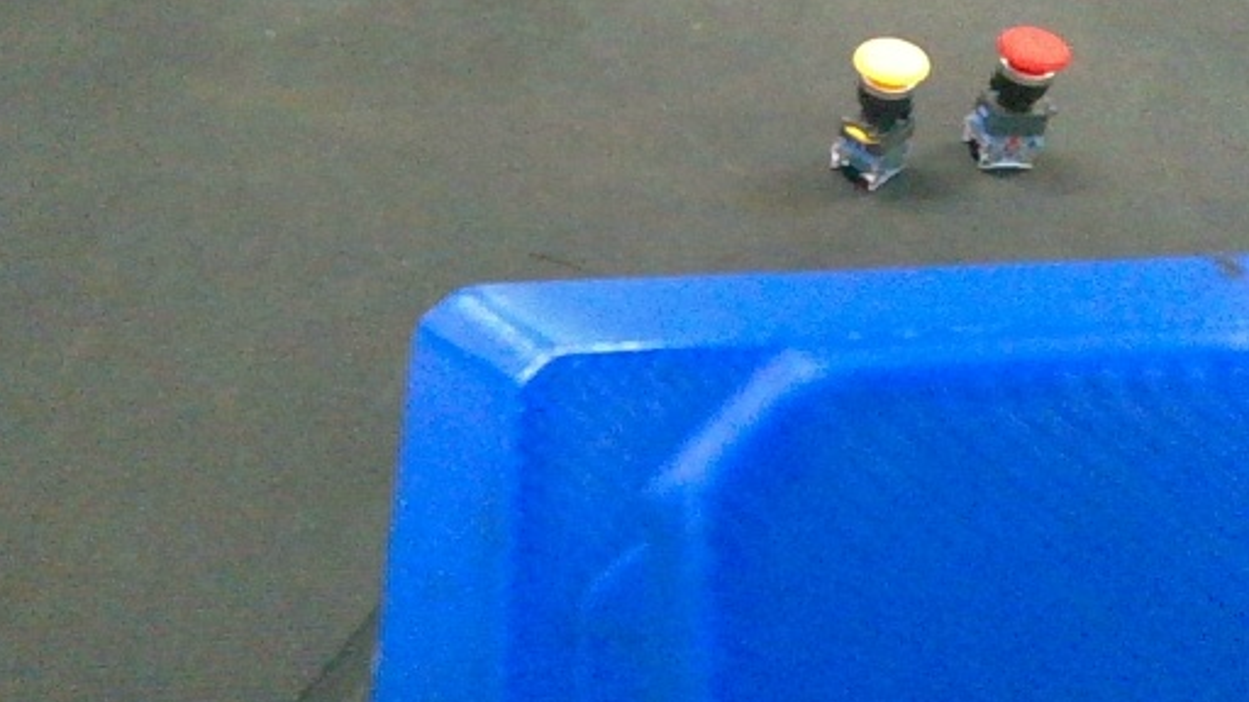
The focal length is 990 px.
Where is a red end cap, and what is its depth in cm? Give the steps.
Pixel: (1033, 52)
Edges: (998, 51), (1069, 51)
Apparent span = 1069 - 998 = 71 px
Real span ≈ 3.9 cm
Depth = focal length · real span / apparent span = 990 · 3.9 / 71 = 54.4 cm
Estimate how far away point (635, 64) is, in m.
0.650
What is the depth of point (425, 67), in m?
0.633
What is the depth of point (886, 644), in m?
0.054
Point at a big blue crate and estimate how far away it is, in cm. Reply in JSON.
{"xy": [1050, 530], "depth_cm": 6.0}
